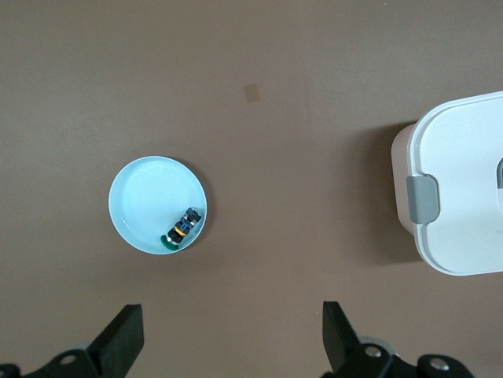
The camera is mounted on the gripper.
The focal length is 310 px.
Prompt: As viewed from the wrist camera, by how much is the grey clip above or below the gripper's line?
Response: up by 31 millimeters

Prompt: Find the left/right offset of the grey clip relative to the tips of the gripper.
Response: right by 235 millimeters

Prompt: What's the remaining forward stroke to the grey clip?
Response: 241 millimeters

